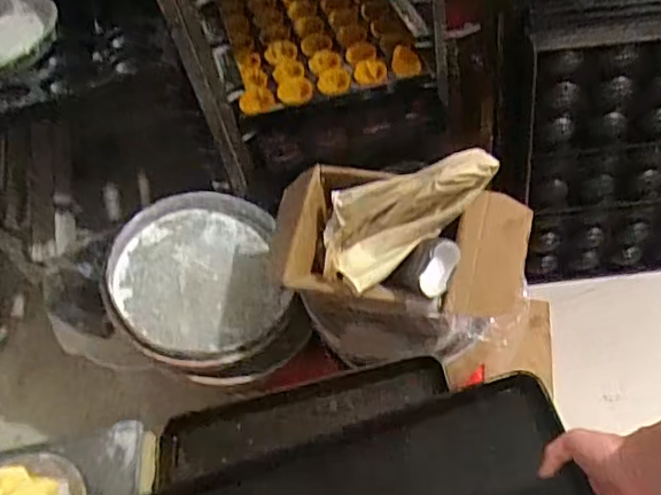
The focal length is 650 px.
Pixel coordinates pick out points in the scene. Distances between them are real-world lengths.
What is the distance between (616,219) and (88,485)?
112.1cm

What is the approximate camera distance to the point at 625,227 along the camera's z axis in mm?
1319

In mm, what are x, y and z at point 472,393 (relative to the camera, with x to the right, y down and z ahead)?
(177, 183, 799)

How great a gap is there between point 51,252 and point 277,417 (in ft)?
2.366

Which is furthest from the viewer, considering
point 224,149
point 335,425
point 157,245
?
point 224,149

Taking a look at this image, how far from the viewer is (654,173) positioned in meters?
1.198

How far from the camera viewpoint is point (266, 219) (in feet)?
4.046

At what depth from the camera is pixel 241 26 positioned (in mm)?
1430

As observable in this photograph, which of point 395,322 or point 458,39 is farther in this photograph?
point 458,39

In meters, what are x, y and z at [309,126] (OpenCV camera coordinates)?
(-0.039, -0.245, 1.329)

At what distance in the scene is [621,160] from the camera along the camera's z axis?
119.9 cm

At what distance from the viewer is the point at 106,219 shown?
1836 millimetres

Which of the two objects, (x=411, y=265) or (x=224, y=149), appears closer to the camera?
(x=411, y=265)

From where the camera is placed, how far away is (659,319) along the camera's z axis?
4.786 feet

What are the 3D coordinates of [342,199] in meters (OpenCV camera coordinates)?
(0.020, -0.072, 0.990)

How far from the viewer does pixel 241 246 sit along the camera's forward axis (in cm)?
123.8

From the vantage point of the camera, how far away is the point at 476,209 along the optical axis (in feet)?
2.902

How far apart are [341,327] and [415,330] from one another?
0.123 m

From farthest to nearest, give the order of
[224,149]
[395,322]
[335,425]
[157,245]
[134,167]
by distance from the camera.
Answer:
[134,167] > [224,149] > [157,245] > [395,322] > [335,425]

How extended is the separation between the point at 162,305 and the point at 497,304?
577mm

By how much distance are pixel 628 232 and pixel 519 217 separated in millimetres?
578

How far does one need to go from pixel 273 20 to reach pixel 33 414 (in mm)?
977
